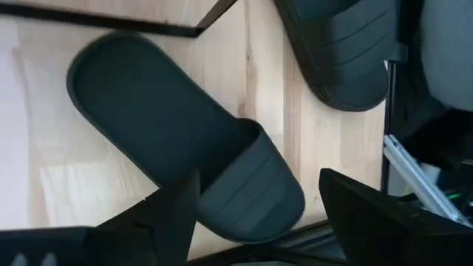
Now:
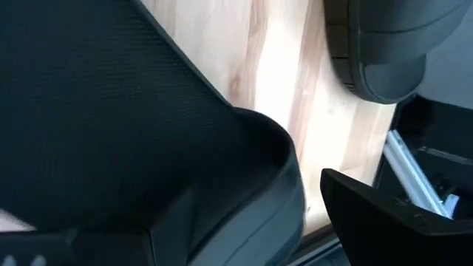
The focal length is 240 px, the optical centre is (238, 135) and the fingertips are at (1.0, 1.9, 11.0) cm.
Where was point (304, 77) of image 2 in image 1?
[289, 101]
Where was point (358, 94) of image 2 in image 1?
[335, 107]
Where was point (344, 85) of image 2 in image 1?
[323, 102]
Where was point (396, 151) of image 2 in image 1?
[394, 152]
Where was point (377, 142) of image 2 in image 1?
[373, 144]
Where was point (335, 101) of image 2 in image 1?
[321, 115]
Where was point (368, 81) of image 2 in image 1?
[336, 97]
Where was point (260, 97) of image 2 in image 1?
[259, 115]
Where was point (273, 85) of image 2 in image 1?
[268, 108]
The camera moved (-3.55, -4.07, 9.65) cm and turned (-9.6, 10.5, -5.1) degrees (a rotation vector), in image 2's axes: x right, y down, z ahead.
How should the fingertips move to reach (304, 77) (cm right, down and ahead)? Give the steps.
In image 1: (289, 101)
Lens distortion: small
With the camera's turn undone = (289, 101) rotated by (9.6, -10.5, 5.1) degrees = (250, 63)
Shift in x = 250 − 304 = -54 px
Pixels from centre = 250 − 238 = 12 px
Depth = (focal length × move right − pixels from centre × move ahead) / shift = (240 × (-3.55) − 12 × 9.65) / (-54) = (-852 − 115.8) / (-54) = -967.8 / (-54) = 17.9 cm
Right of the camera = (x − centre x) × depth / focal length = (304 − 238) × 17.9 / 240 = 4.9 cm
Down from the camera = (y − centre y) × depth / focal length = (77 − 135) × 17.9 / 240 = -4.3 cm
From the fingertips = (right, down, depth) − fingertips = (4.9, -4.3, 17.9) − (1.0, 1.9, 11.0) = (3.9, -6.2, 6.9) cm
Between the fingers? no
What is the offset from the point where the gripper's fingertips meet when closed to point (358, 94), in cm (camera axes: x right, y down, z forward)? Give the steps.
In image 1: (335, 107)
Lens distortion: small
With the camera's turn undone = (335, 107) rotated by (9.6, -10.5, 5.1) degrees = (293, 75)
Shift in x = 293 − 358 = -65 px
Pixels from centre = 293 − 238 = 55 px
Depth = (focal length × move right − pixels from centre × move ahead) / shift = (240 × (-3.55) − 55 × 9.65) / (-65) = (-852 − 530.75) / (-65) = -1382.75 / (-65) = 21.3 cm
Right of the camera = (x − centre x) × depth / focal length = (358 − 238) × 21.3 / 240 = 10.7 cm
Down from the camera = (y − centre y) × depth / focal length = (94 − 135) × 21.3 / 240 = -3.6 cm
From the fingertips = (right, down, depth) − fingertips = (10.7, -3.6, 21.3) − (1.0, 1.9, 11.0) = (9.7, -5.5, 10.3) cm
Between the fingers? no
